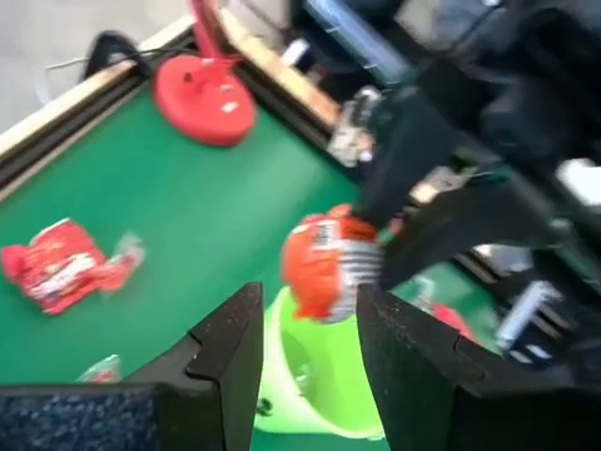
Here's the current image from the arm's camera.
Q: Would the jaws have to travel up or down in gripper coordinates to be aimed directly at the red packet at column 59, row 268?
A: down
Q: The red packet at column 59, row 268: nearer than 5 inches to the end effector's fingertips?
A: no
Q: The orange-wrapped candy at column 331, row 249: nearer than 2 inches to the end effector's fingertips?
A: yes
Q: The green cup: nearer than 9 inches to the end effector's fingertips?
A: no
